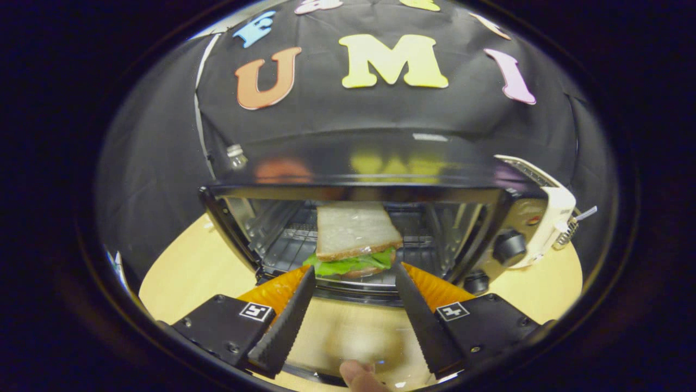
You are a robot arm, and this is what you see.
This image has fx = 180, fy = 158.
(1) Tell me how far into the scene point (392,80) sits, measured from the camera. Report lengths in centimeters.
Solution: 41.2
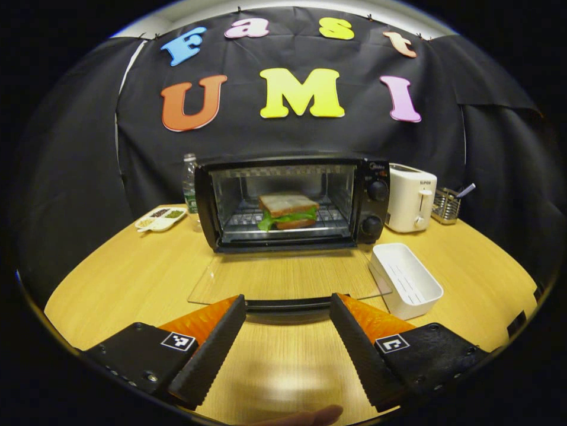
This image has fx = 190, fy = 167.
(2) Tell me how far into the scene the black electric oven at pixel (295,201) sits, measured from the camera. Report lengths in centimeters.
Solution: 35.7
